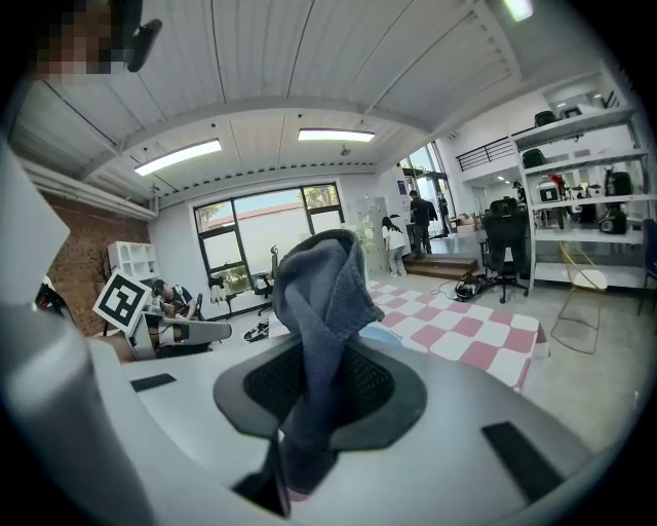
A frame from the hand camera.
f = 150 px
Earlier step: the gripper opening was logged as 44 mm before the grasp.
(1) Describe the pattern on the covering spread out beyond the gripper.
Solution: It has a checkered pattern of white and pinkish-red squares.
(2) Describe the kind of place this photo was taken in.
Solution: It is a bright, open indoor workspace with a high white ceiling, large windows and shelving.
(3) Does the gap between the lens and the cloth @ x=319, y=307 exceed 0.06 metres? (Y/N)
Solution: Y
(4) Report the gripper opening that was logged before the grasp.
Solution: 44 mm
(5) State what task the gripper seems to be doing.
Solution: It seems to be holding up a blue-grey cloth, perhaps to move or fold it.
